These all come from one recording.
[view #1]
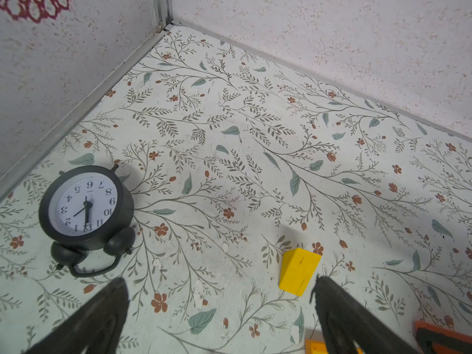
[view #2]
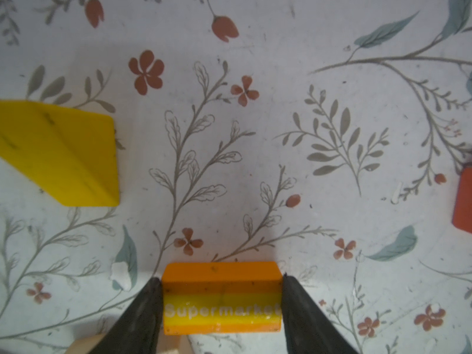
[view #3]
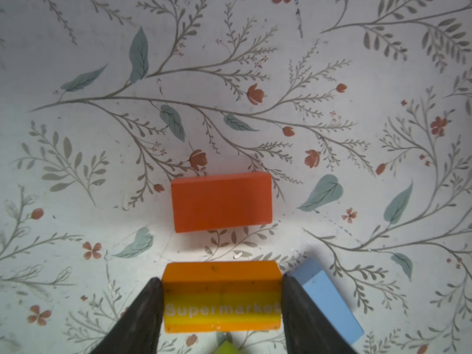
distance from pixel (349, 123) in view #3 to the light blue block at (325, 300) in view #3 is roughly 11 cm
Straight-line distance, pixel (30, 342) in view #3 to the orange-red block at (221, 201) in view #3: 16 cm.
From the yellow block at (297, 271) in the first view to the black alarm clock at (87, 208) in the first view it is 25 cm.
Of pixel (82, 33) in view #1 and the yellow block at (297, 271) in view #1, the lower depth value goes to the yellow block at (297, 271) in view #1.
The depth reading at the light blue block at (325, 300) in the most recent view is 14 cm.
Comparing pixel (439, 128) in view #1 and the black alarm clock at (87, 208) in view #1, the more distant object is pixel (439, 128) in view #1.
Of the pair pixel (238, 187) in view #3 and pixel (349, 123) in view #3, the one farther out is pixel (349, 123) in view #3.
